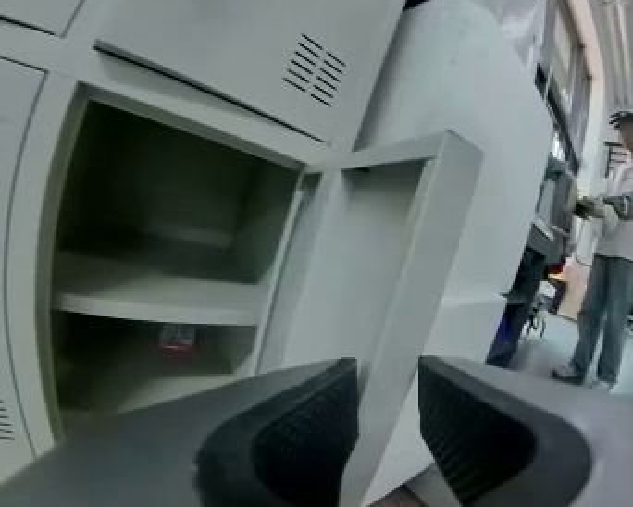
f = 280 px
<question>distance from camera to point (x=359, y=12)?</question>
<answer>Estimated at 267 mm.</answer>
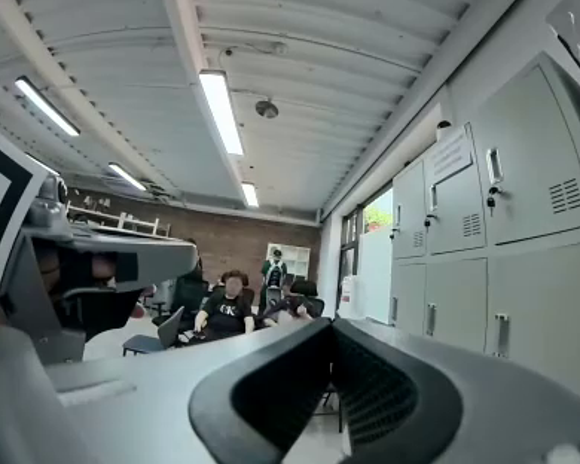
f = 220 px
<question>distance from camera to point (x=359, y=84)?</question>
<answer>Estimated at 1606 mm.</answer>
